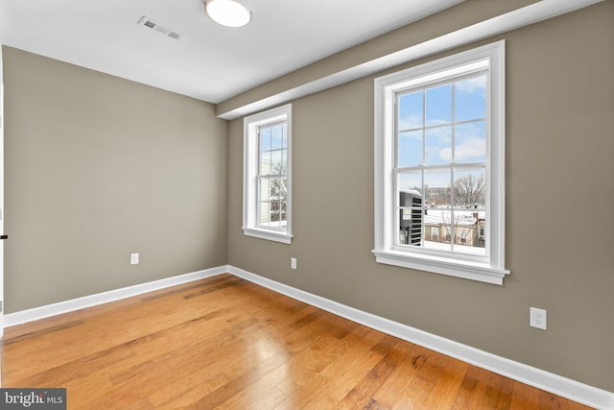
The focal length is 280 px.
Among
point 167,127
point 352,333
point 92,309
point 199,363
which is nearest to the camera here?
point 199,363

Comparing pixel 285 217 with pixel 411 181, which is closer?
pixel 411 181

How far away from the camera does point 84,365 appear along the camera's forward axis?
6.58 feet

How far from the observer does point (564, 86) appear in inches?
69.0

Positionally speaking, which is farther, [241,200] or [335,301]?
[241,200]

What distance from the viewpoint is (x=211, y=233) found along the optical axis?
4.19 m

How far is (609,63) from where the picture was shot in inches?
64.0

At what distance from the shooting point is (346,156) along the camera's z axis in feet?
9.33

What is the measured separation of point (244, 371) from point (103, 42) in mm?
3007

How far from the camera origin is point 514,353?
1.90 metres

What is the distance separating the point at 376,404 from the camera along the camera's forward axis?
167 centimetres

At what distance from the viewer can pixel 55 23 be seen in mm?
2230

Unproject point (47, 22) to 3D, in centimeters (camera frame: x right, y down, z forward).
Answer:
(-206, -145, 222)

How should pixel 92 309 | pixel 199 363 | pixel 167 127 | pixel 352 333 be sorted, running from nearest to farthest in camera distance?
1. pixel 199 363
2. pixel 352 333
3. pixel 92 309
4. pixel 167 127

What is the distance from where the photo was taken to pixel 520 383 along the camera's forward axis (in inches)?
72.7

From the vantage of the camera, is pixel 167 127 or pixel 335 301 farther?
pixel 167 127

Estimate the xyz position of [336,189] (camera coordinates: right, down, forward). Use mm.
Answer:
(308, -161, 2939)

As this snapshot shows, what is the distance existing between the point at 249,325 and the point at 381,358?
1.22 meters

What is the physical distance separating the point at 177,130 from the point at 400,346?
361 centimetres

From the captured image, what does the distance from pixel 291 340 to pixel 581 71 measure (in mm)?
2756

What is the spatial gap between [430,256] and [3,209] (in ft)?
12.5

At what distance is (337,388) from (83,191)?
10.3 ft

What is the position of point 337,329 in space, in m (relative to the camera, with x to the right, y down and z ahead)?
(0.28, 1.15, 2.57)
